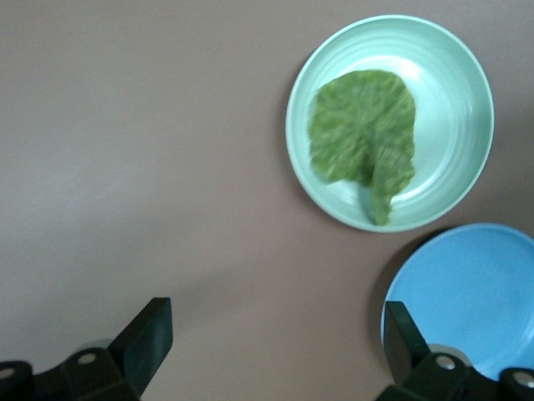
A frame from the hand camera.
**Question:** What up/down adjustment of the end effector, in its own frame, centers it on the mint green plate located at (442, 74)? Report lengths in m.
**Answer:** Up: 0.149 meters

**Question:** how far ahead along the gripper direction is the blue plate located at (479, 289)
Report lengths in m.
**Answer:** Approximately 0.216 meters

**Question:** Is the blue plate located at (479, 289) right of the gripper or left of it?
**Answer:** Right

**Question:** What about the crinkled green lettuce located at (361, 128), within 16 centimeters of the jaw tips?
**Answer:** No

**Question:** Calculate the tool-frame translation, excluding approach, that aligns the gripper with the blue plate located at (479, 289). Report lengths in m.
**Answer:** Right: 0.201 meters / down: 0.073 meters

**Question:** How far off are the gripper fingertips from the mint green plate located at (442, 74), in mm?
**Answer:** Approximately 287 millimeters

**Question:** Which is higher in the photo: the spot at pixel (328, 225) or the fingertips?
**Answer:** The spot at pixel (328, 225)

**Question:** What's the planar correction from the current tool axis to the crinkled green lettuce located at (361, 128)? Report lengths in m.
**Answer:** Right: 0.067 meters / up: 0.096 meters

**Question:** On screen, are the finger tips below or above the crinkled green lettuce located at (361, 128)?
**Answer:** Below

